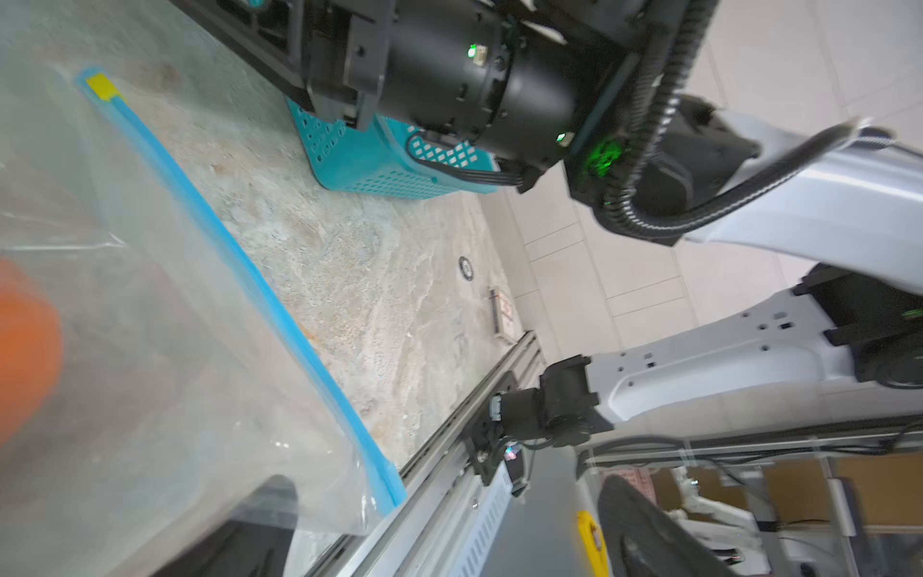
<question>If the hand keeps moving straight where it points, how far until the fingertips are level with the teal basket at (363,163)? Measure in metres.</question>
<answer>It's 0.221 metres.</answer>
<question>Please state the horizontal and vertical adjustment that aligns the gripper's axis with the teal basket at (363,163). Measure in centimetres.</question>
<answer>It's 6.9 centimetres left and 6.4 centimetres up.</answer>
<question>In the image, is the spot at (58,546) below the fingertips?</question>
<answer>Yes.</answer>
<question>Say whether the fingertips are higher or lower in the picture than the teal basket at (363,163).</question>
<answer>The fingertips are lower in the picture.</answer>
